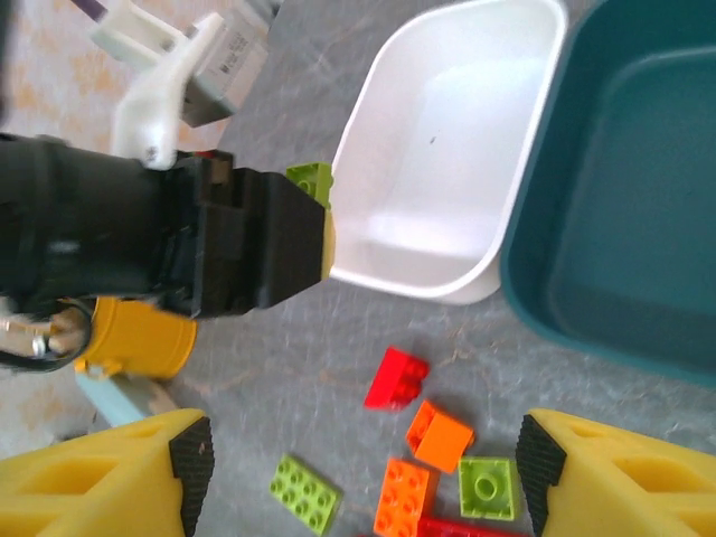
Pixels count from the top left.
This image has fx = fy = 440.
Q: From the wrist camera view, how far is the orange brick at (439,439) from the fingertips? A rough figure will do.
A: 21 centimetres.
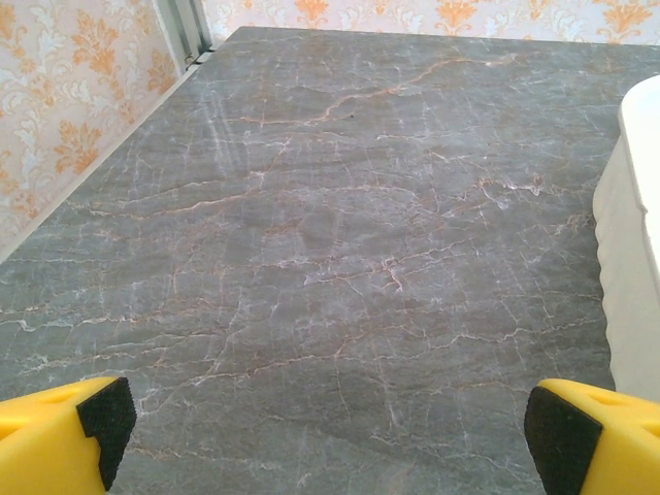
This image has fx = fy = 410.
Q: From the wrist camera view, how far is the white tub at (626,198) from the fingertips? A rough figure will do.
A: 16 centimetres.
